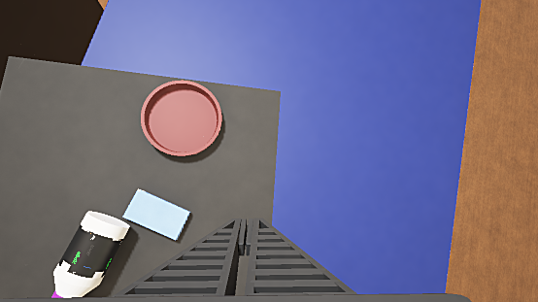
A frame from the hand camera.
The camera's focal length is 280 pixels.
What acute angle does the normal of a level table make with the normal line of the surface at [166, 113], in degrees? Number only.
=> 0
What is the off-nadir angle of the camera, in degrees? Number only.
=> 14
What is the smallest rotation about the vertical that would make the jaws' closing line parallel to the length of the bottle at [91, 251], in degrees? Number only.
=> 66
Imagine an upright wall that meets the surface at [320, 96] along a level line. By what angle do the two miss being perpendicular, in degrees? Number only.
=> 0
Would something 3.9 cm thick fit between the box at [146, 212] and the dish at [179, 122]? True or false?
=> True.
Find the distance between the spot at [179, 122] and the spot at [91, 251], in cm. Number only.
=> 19.5
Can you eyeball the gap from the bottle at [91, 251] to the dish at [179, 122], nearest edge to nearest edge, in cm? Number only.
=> 10.6
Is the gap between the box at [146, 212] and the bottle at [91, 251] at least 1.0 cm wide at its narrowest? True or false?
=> False.
